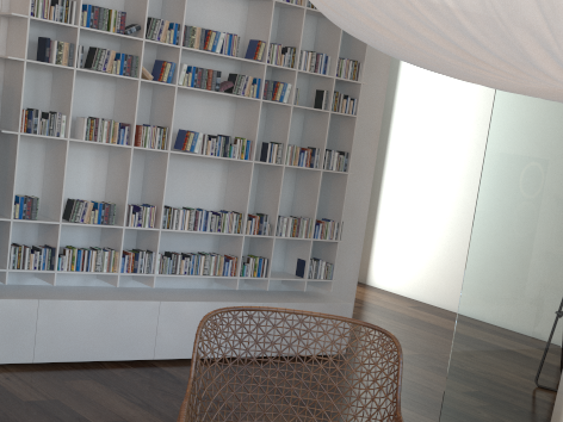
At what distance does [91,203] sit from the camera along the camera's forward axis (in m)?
5.28

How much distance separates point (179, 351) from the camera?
5521 millimetres

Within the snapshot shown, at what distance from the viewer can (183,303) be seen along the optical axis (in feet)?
18.0

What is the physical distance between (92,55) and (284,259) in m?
1.72

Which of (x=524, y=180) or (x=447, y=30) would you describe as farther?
(x=524, y=180)

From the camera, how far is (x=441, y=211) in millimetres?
8735

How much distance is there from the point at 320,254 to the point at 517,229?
2613 mm

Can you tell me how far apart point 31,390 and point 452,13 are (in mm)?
3476

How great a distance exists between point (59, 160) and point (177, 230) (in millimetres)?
709

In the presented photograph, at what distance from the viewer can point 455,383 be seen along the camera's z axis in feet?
13.1

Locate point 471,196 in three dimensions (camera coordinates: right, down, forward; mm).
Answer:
(1530, -123, 8471)

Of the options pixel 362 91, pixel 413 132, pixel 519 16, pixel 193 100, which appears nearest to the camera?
pixel 519 16

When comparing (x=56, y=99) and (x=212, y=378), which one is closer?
(x=212, y=378)

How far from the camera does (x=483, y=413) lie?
3.86 metres

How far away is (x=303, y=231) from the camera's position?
6063mm

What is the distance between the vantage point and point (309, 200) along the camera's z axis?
6123mm

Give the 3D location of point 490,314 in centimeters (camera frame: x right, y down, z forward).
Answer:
(78, 38, 387)

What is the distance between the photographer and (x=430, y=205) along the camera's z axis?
29.0ft

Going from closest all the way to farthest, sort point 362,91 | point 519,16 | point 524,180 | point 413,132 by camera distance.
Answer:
point 519,16, point 524,180, point 362,91, point 413,132

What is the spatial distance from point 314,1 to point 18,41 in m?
3.24

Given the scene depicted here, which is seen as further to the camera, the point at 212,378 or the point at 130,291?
the point at 130,291

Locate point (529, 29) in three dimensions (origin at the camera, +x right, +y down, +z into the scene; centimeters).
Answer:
(37, -27, 160)

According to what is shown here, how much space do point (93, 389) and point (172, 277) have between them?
1.15 meters
